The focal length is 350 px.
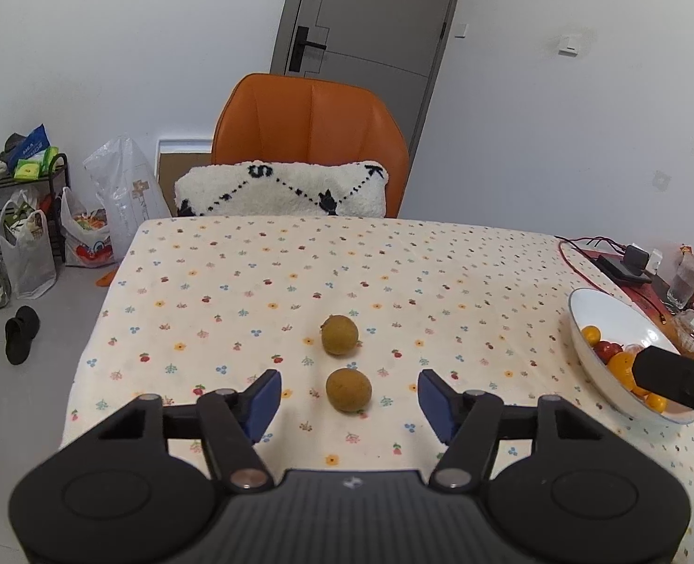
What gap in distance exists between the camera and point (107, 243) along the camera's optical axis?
1.304 metres

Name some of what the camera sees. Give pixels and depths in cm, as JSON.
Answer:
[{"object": "floral tablecloth", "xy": [263, 281], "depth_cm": 29.2}]

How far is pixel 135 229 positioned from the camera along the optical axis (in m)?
1.293

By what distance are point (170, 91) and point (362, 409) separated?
168.2 cm

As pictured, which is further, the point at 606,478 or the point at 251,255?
the point at 251,255

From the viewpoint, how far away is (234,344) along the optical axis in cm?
22.4

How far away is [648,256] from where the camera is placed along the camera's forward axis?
594mm

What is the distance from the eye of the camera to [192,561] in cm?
3.5

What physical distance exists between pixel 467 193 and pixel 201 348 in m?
1.567

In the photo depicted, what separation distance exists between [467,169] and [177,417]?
1687mm

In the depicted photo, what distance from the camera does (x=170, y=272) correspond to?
273 millimetres

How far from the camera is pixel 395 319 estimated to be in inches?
11.25

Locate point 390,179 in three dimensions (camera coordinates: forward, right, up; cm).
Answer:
(83.4, 10.6, 25.5)

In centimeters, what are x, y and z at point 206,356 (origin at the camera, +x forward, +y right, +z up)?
(21.0, -9.1, -4.8)

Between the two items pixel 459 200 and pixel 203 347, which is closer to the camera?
pixel 203 347

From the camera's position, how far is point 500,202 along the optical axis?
1.367m

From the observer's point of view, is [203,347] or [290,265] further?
[290,265]

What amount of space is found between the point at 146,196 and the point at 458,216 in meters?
1.457
